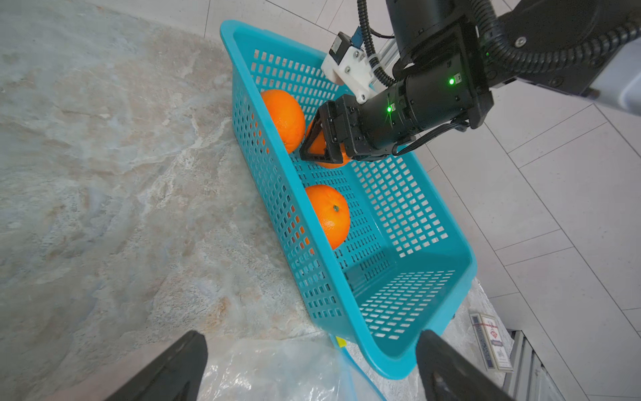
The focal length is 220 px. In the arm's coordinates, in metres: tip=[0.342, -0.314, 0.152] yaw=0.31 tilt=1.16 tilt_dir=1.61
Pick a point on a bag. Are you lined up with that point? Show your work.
Bag: pixel (270, 371)
Going straight down, the gripper lands at: (224, 359)
Error right in the picture ≈ 0.044 m
Error up in the picture ≈ -0.008 m
Picture right, in the arm's axes = (cos(yaw), sin(yaw)) = (cos(0.31), sin(0.31)) = (0.952, 0.305)
Picture up, in the arm's axes = (-sin(yaw), cos(yaw)) = (-0.305, 0.952)
Move = error right × picture right + error up × picture up = 0.044 × (0.952, 0.305) + (-0.008) × (-0.305, 0.952) = (0.044, 0.006) m
New position = tip + move = (0.342, -0.314) + (0.044, 0.006) = (0.386, -0.308) m
Distance to move = √(0.044² + 0.006²) = 0.044 m
Lined up (within 0.02 m)? 0.044 ≥ 0.02, so no
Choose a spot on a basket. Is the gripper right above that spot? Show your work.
Basket: pixel (228, 42)
Going straight down, the gripper lands at: (224, 359)
Error right in the picture ≈ -0.076 m
Error up in the picture ≈ 0.239 m
Picture right, in the arm's axes = (cos(yaw), sin(yaw)) = (cos(0.31), sin(0.31)) = (0.952, 0.305)
Picture up, in the arm's axes = (-sin(yaw), cos(yaw)) = (-0.305, 0.952)
Move = error right × picture right + error up × picture up = -0.076 × (0.952, 0.305) + 0.239 × (-0.305, 0.952) = (-0.145, 0.204) m
New position = tip + move = (0.342, -0.314) + (-0.145, 0.204) = (0.197, -0.110) m
Distance to move = √((-0.145)² + 0.204²) = 0.250 m
Lined up (within 0.02 m)? 0.250 ≥ 0.02, so no
